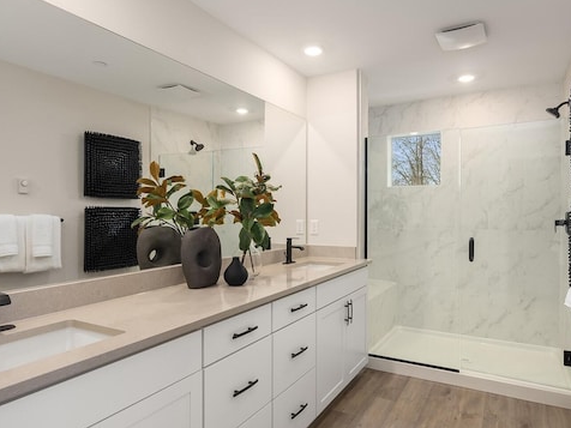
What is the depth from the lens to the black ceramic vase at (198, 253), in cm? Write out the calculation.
Edge pixels: (198, 226), (203, 288)
True size across the line of sight ~ 31.2 cm
Size in pixels = sqrt((203 - 198)**2 + (288 - 226)**2) = 62 px
Focal length ~ 360 px
Depth = focal length * true size / size in pixels = 360 * 31.2 / 62 = 181.2 cm
